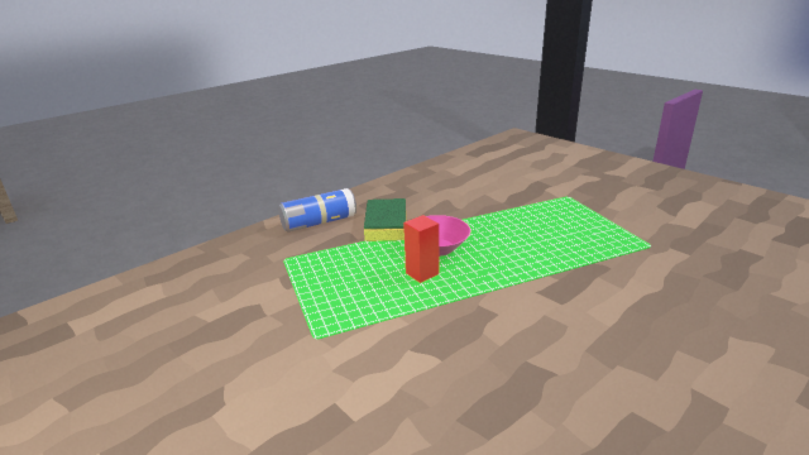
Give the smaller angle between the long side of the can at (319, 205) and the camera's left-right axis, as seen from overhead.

27°

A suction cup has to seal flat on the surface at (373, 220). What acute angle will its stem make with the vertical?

1°

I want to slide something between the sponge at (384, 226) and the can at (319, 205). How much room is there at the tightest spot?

2 centimetres

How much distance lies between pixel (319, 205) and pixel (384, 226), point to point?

13 centimetres

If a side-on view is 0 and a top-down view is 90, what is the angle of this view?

28°

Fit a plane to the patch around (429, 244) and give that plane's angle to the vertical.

0°

